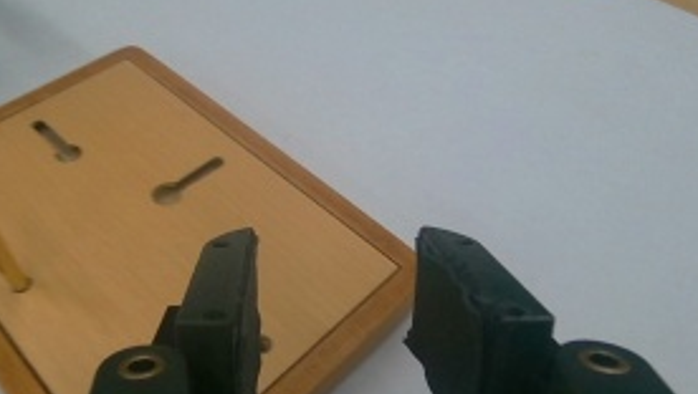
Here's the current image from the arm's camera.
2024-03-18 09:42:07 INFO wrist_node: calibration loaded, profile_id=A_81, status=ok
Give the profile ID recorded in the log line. The profile ID is A_81.
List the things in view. Wooden board with slots, yellowish peg, dark gripper fingers, pale surface
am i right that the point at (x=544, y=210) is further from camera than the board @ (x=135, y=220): yes
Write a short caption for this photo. Gripper fingers over a slotted wooden board
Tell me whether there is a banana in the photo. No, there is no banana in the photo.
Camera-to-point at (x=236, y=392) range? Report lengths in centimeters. 7.0 cm
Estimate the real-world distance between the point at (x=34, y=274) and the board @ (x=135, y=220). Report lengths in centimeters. 3.6 cm
